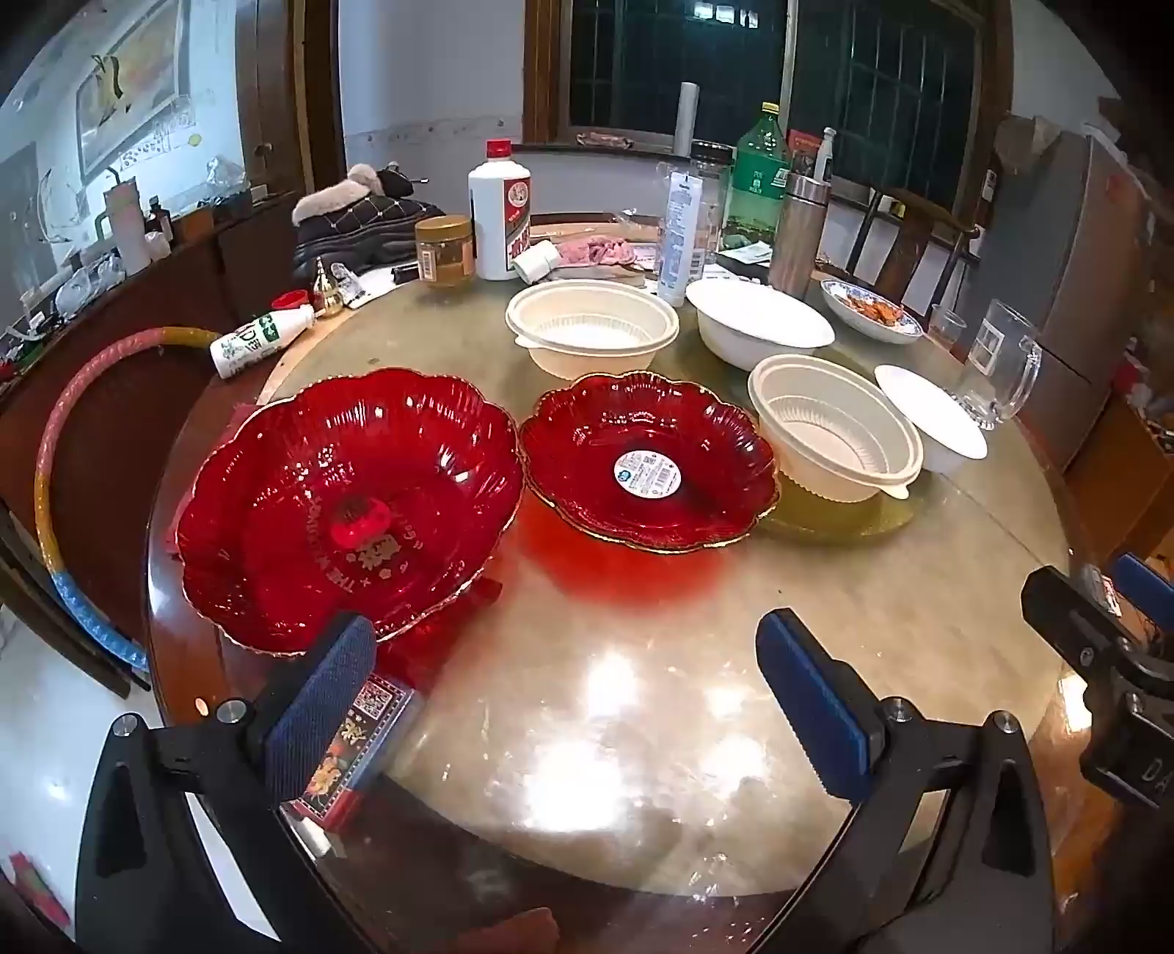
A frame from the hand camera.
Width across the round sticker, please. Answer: I'd say 4.4 cm.
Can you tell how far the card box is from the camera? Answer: Close to 16.8 cm.
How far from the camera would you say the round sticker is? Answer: About 29.7 cm.
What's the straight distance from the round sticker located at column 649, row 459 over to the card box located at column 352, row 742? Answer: That's roughly 24.3 cm.
